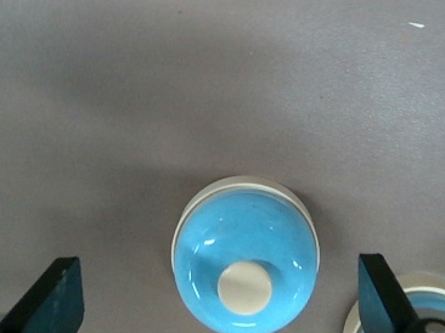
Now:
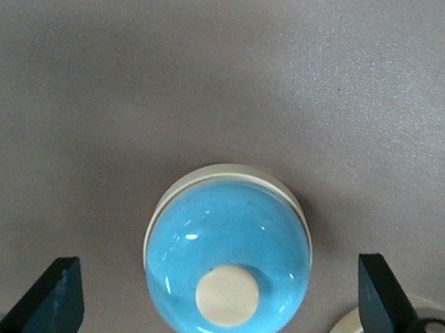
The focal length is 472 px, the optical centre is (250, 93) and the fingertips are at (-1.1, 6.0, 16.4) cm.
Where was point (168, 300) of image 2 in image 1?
[195, 297]
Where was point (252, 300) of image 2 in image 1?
[266, 290]
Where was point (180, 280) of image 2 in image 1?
[202, 276]
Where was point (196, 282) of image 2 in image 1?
[216, 278]
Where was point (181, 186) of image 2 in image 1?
[198, 200]
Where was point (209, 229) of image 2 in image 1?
[224, 232]
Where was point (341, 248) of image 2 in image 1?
[345, 236]
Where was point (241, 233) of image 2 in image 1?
[252, 233]
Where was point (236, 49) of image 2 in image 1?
[226, 76]
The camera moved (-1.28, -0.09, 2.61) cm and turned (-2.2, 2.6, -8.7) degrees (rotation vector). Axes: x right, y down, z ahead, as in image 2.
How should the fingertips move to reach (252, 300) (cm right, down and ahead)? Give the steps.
Match in image 1: (266, 290)
Lens distortion: small
Without the rotation = (266, 290) rotated by (2.2, -2.6, 8.7) degrees = (216, 268)
Shift in x = 216 - 252 = -36 px
Pixels from centre = 216 - 250 = -34 px
Depth = (focal length * move right - pixels from centre * move ahead) / shift = (472 * (-1.28) - (-34) * 2.61) / (-36) = (-604.16 - (-88.74)) / (-36) = -515.42 / (-36) = 14.3 cm
Right of the camera = (x - centre x) * depth / focal length = (252 - 250) * 14.3 / 472 = 0.1 cm
Down from the camera = (y - centre y) * depth / focal length = (300 - 93) * 14.3 / 472 = 6.3 cm
From the fingertips = (right, down, depth) - fingertips = (0.1, 6.3, 14.3) - (-1.1, 6.0, 16.4) = (1.2, 0.3, -2.1) cm
Is that point where the fingertips would close? yes
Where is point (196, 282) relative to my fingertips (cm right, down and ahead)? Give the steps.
Match in image 1: (216, 278)
Lens distortion: small
Without the rotation = (216, 278) rotated by (2.2, -2.6, 8.7) degrees = (169, 250)
Shift in y = 250 - 282 = -32 px
Pixels from centre = 250 - 93 = 157 px
Depth = (focal length * move down - pixels from centre * move ahead) / shift = (472 * (-0.09) - 157 * 2.61) / (-32) = (-42.48 - 409.77) / (-32) = -452.25 / (-32) = 14.1 cm
Right of the camera = (x - centre x) * depth / focal length = (196 - 250) * 14.1 / 472 = -1.6 cm
Down from the camera = (y - centre y) * depth / focal length = (282 - 93) * 14.1 / 472 = 5.6 cm
From the fingertips = (right, down, depth) - fingertips = (-1.6, 5.6, 14.1) - (-1.1, 6.0, 16.4) = (-0.5, -0.4, -2.3) cm
Is that point where the fingertips would close? yes
